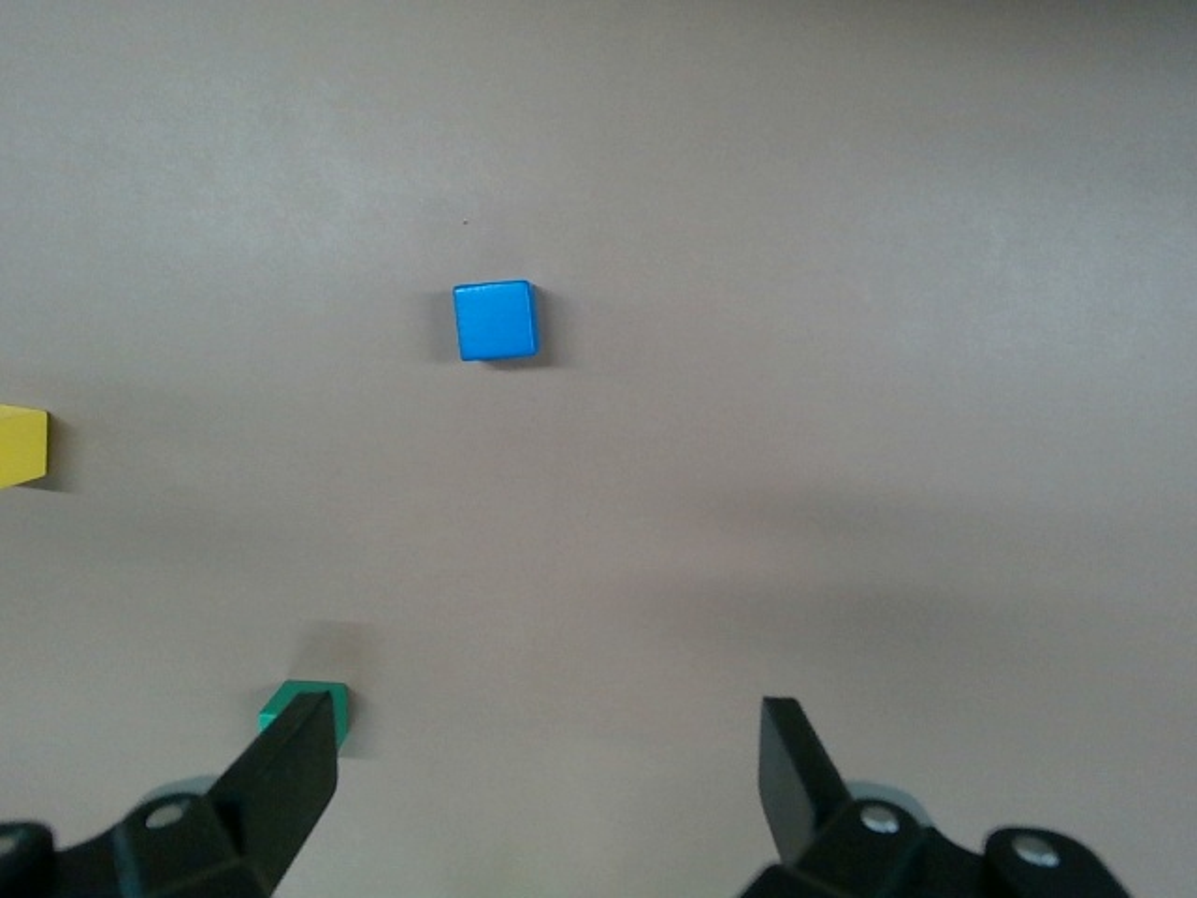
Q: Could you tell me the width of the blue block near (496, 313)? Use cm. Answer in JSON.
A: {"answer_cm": 5.3}
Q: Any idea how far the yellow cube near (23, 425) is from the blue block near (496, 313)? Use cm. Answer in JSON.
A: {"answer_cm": 35.3}
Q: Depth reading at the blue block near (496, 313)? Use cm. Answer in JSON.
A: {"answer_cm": 47.5}
